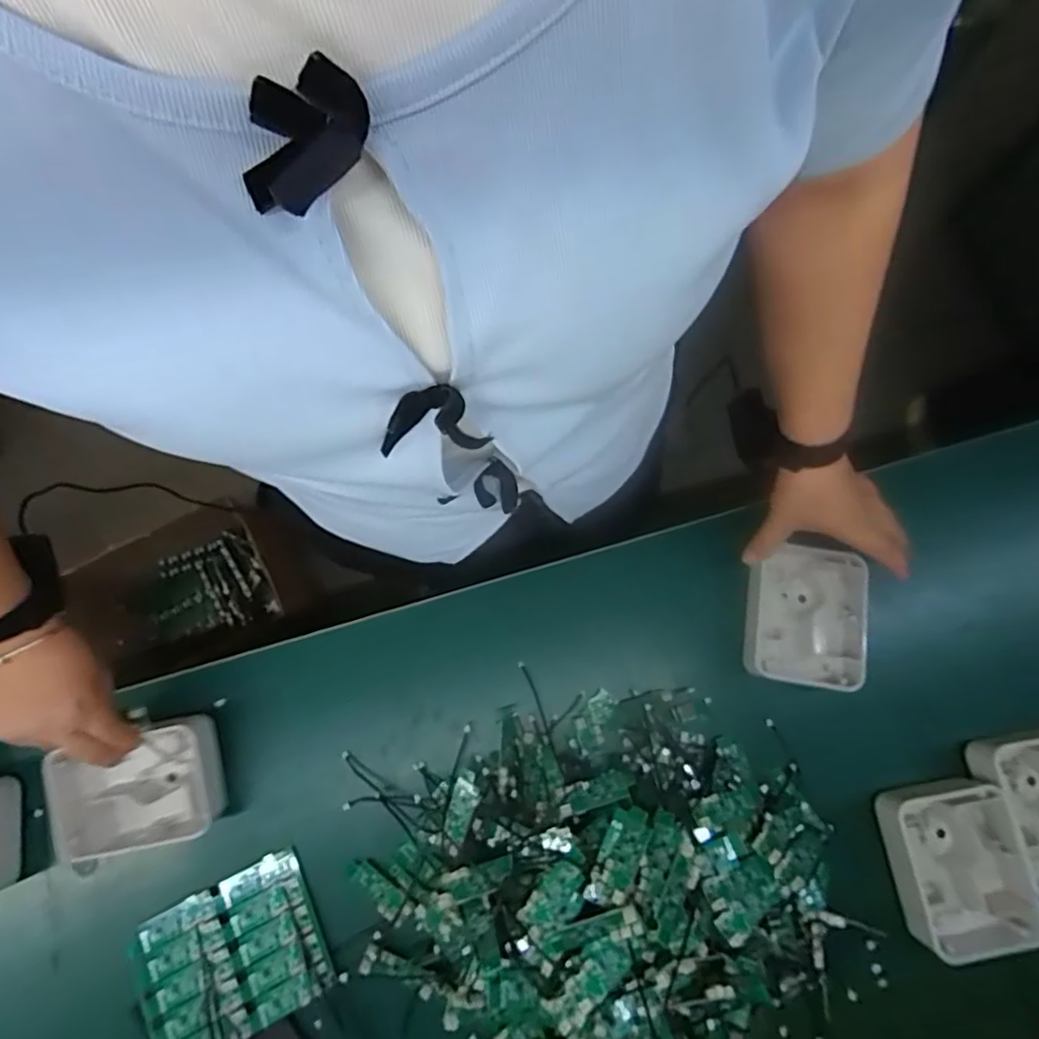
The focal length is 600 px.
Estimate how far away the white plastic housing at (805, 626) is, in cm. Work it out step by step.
Opposite edges: (805, 544), (805, 686)
Actual span ≈ 13.3 cm
Apparent span = 686 − 544 = 142 px
Distance from the camera = focal length × actual span / apparent span = 600 × 13.3 / 142 = 56.2 cm
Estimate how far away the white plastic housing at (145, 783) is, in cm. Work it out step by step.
Opposite edges: (48, 818), (222, 771)
Actual span ≈ 16.1 cm
Apparent span = √((222 − 48)² + (818 − 771)²) = 180 px
Distance from the camera = focal length × actual span / apparent span = 600 × 16.1 / 180 = 53.7 cm
